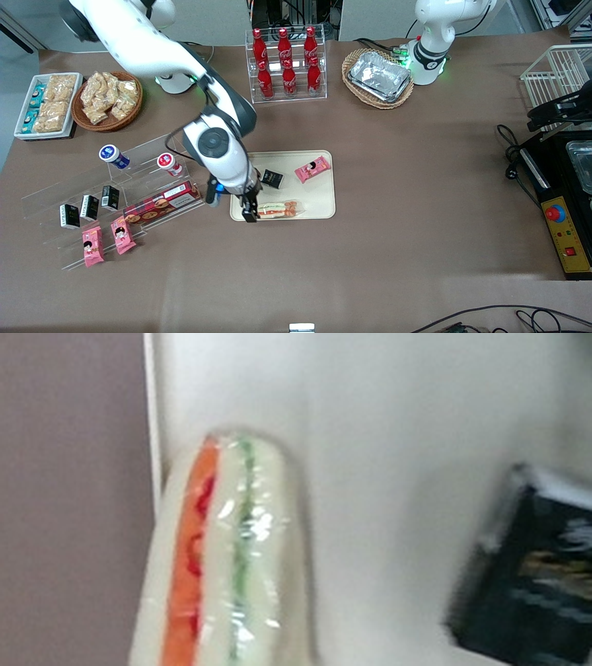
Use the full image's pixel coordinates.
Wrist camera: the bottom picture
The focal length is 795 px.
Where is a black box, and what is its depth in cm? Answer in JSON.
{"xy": [555, 568], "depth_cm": 29.0}
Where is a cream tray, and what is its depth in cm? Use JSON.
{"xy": [354, 379], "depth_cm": 30.7}
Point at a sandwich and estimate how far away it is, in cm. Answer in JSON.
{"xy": [213, 646], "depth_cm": 28.6}
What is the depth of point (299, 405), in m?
0.311
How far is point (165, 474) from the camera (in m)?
0.323
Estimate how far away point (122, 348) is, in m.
0.313
